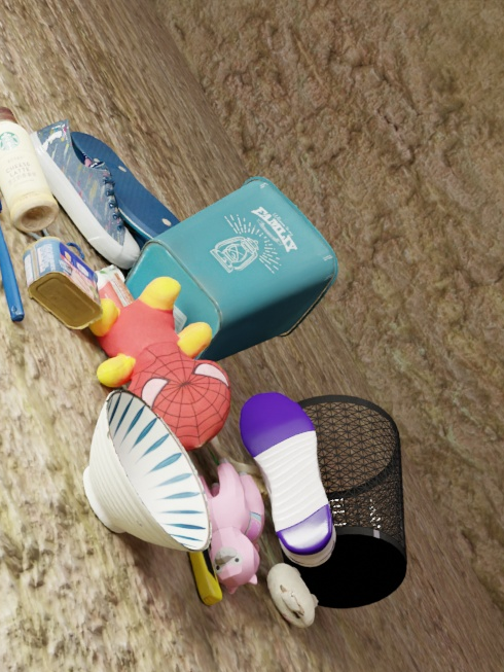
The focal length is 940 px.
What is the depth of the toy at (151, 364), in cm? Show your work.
Opposite edges: (176, 280), (177, 439)
True size across the line of sight ≈ 18.7 cm
Size in pixels = √((177 - 176)² + (439 - 280)²) = 159 px
Distance from the camera = focal length · true size / size in pixels = 940 · 18.7 / 159 = 110.6 cm
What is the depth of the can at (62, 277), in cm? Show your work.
Opposite edges: (32, 243), (93, 322)
True size across the line of sight ≈ 11.3 cm
Size in pixels = √((93 - 32)² + (322 - 243)²) = 100 px
Distance from the camera = focal length · true size / size in pixels = 940 · 11.3 / 100 = 106.2 cm
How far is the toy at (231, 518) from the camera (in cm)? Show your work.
Opposite edges: (225, 461), (234, 591)
True size across the line of sight ≈ 15.6 cm
Size in pixels = √((234 - 225)² + (591 - 461)²) = 130 px
Distance from the camera = focal length · true size / size in pixels = 940 · 15.6 / 130 = 112.8 cm
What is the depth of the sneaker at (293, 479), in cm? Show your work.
Opposite edges: (261, 393), (323, 563)
True size across the line of sight ≈ 23.4 cm
Size in pixels = √((323 - 261)² + (563 - 393)²) = 181 px
Distance from the camera = focal length · true size / size in pixels = 940 · 23.4 / 181 = 121.5 cm
